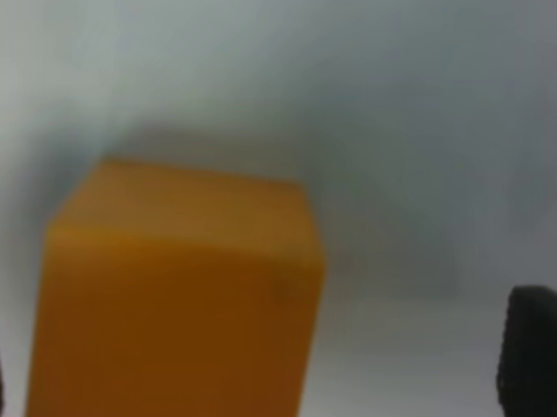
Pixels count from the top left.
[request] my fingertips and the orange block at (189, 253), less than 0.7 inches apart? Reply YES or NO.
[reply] NO
